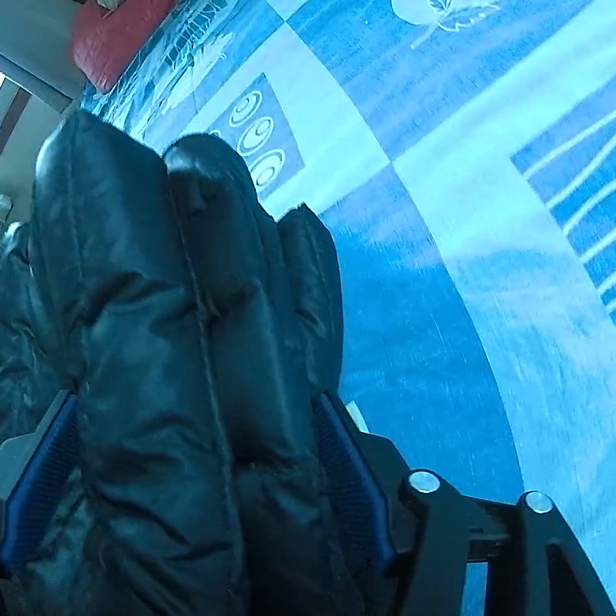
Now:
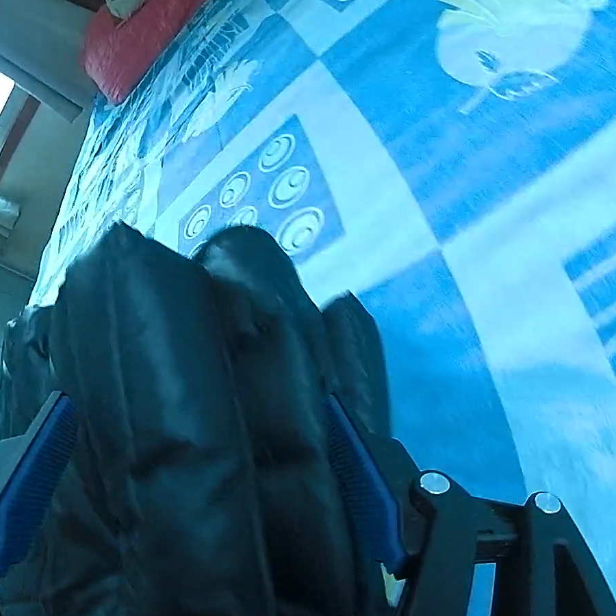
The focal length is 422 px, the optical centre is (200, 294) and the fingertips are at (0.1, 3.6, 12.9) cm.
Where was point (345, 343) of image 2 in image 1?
[297, 244]
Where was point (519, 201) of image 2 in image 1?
[466, 112]
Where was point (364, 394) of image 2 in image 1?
[312, 286]
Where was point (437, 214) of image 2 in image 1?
[389, 136]
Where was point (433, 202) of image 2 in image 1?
[385, 126]
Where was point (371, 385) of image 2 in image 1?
[320, 279]
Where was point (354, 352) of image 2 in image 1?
[305, 250]
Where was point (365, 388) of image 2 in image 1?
[314, 281]
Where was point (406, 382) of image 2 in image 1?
[363, 288]
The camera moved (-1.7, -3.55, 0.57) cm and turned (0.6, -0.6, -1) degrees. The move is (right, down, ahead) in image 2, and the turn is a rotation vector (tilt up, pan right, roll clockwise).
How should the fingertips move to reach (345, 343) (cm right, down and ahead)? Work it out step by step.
Same point in image 1: (297, 244)
Lens distortion: small
Corrected for the turn = (297, 244) rotated by (-0.6, 0.6, 1) degrees = (302, 250)
Parallax in y = 250 - 343 = -93 px
Pixels from centre = 250 - 294 = -44 px
Depth = (focal length * move down - pixels from centre * move ahead) / parallax = (422 * (-3.55) - (-44) * 0.57) / (-93) = (-1498.1 - (-25.08)) / (-93) = -1473.02 / (-93) = 15.8 cm
Right of the camera ≈ 5.7 cm
Down from the camera ≈ 1.9 cm
Offset = (right, down, depth) - fingertips = (5.7, 1.9, 15.8) - (0.1, 3.6, 12.9) = (5.6, -1.7, 2.9) cm
Would the fingertips close on that exact spot? no
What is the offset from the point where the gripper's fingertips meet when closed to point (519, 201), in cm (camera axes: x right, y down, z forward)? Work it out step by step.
Same point in image 1: (466, 112)
Lens distortion: too large to triangulate
Depth ≈ 13.4 cm
Right of the camera ≈ 13.2 cm
Down from the camera ≈ -3.8 cm
Offset = (right, down, depth) - fingertips = (13.2, -3.8, 13.4) - (0.1, 3.6, 12.9) = (13.1, -7.4, 0.5) cm
Would the fingertips close on that exact spot? no
